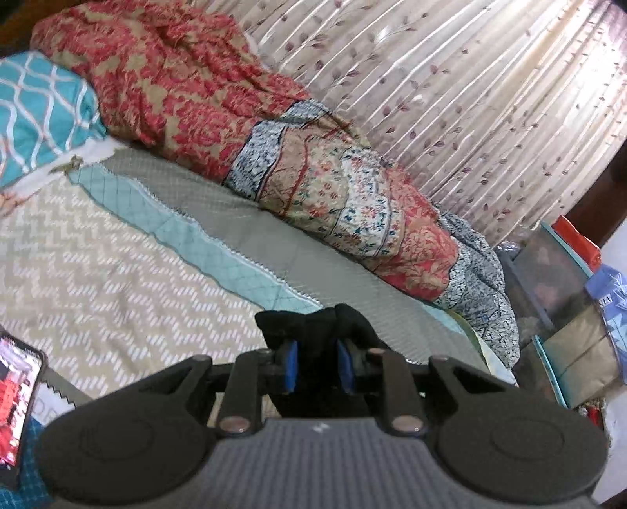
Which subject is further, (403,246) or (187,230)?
(403,246)

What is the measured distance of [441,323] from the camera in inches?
30.28

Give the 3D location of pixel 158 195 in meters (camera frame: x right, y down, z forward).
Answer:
(-0.283, -0.125, 0.439)

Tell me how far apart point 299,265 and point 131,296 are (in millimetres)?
326

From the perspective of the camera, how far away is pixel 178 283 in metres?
0.364

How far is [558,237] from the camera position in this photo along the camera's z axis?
104.0 cm

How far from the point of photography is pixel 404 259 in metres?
0.693

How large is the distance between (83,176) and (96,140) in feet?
0.455

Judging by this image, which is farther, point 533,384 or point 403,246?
point 533,384

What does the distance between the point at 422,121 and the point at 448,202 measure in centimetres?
42.1

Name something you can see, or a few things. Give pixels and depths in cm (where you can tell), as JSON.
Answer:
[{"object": "curtain", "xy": [470, 98], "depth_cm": 96.9}, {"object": "red patterned blanket roll", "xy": [196, 90], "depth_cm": 55.2}, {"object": "grey-teal quilt", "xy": [235, 219], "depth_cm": 53.7}, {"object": "phone", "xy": [16, 396]}, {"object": "teal pillow", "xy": [39, 110]}, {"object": "beige zigzag cover", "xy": [98, 255], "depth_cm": 30.1}]

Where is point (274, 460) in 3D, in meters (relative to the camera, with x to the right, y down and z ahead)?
(-0.009, 0.038, 0.048)

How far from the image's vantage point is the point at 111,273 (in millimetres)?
297

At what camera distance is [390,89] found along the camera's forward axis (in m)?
0.985

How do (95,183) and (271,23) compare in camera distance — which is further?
(271,23)

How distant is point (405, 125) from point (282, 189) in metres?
0.791

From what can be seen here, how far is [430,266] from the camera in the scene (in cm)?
72.4

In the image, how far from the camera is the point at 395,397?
70mm
